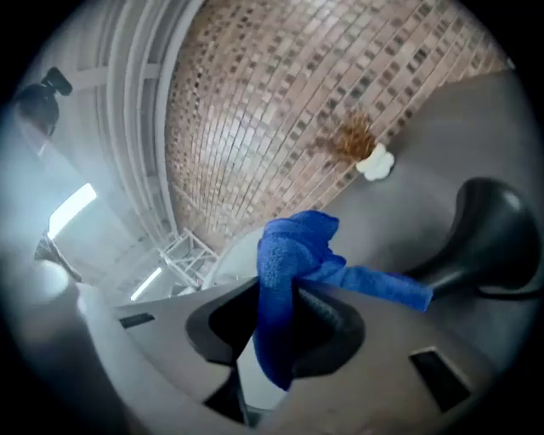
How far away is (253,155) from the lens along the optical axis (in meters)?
0.792

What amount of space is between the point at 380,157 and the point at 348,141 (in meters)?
0.120

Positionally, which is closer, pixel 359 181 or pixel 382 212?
pixel 382 212

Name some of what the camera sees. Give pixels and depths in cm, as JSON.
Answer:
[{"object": "blue cloth", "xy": [293, 256], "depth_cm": 10.6}]

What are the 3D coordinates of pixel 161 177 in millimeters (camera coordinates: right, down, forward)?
(-1733, -575, 1575)

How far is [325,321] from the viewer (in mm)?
61

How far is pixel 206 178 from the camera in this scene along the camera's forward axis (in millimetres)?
1117

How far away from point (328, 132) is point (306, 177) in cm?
28.3

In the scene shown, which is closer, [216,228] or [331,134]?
[331,134]

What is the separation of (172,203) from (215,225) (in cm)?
109.6

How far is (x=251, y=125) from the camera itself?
2.217ft

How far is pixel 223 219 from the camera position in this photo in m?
1.387

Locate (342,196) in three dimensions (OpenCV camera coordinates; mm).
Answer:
(312, -81, 521)

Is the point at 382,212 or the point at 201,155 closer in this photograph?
the point at 382,212

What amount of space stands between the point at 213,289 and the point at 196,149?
4.116ft

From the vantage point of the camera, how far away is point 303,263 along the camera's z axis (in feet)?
0.350

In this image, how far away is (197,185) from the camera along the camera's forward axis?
4.084ft

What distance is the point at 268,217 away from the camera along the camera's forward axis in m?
1.063
